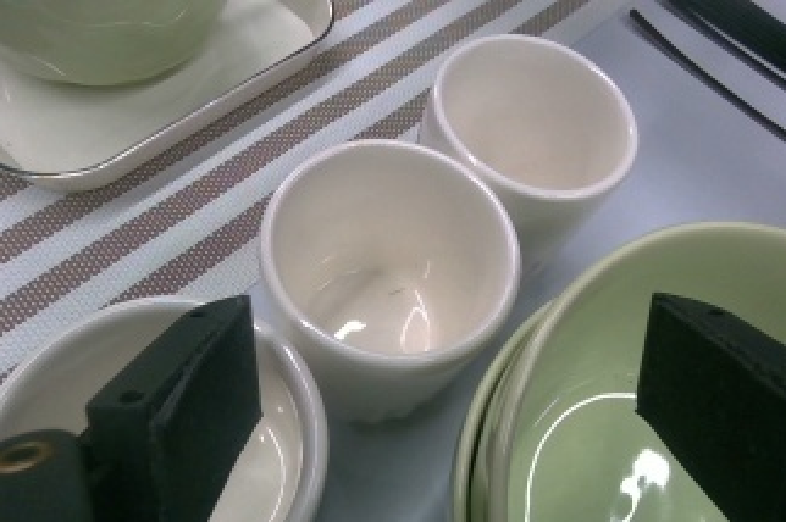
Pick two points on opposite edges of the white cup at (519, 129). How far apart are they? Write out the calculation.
Real size ≈ 6.1 cm
Opposite edges: (447, 57), (596, 205)
Size in the image = √((596 - 447)² + (205 - 57)²) = 210 px
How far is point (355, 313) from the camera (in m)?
0.184
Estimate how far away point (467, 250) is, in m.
0.151
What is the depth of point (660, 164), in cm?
24.8
